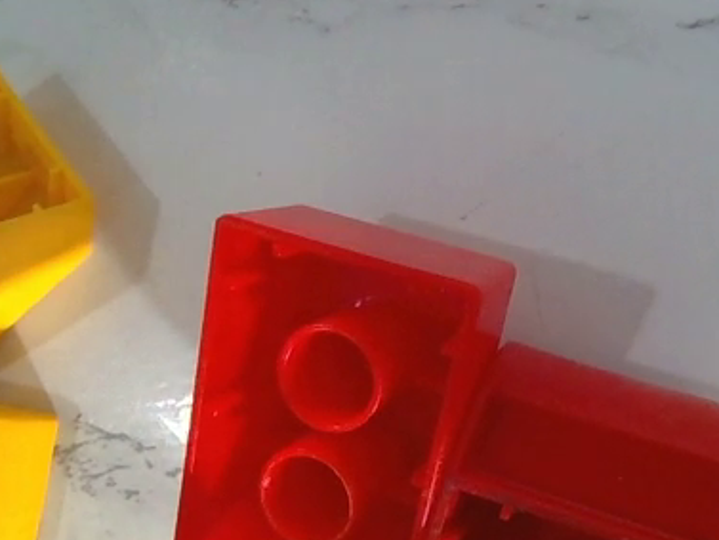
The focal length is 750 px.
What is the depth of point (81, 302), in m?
0.121
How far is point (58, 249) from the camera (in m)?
0.113
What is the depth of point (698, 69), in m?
0.105
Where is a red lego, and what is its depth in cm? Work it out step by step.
Position in the image: (349, 338)
Endpoints: (196, 389), (445, 460)
Apparent span = √((445 − 196)² + (460 − 389)²) = 259 px
True span ≈ 3.2 cm
Distance from the camera = focal length × true span / apparent span = 750 × 3.2 / 259 = 9.3 cm
